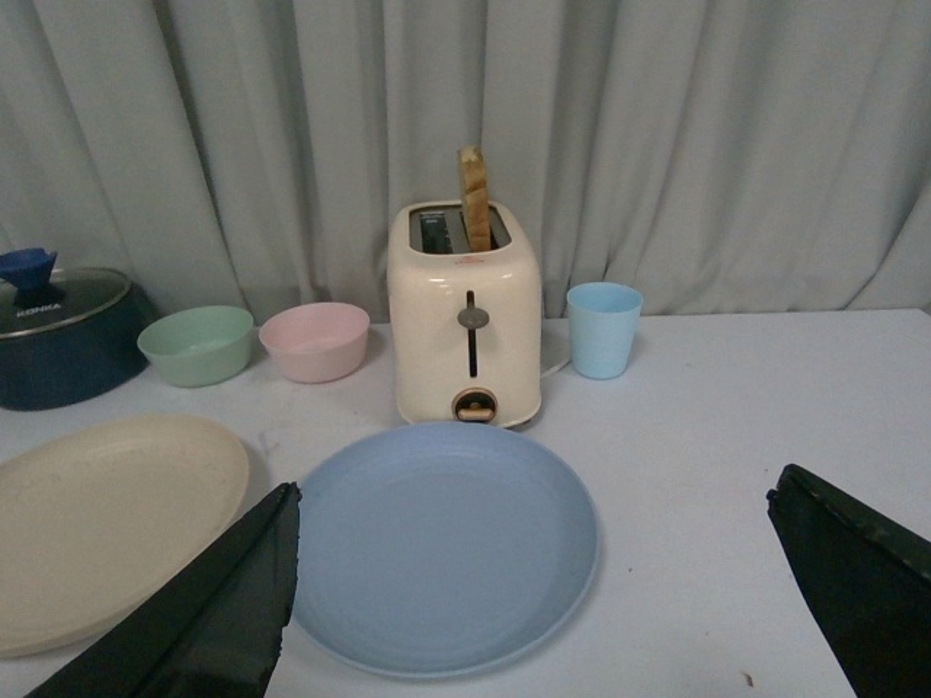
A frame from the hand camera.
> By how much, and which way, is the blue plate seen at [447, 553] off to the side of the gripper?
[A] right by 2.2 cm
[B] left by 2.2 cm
B
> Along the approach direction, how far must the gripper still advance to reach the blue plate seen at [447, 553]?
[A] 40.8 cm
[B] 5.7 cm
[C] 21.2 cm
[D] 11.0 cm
C
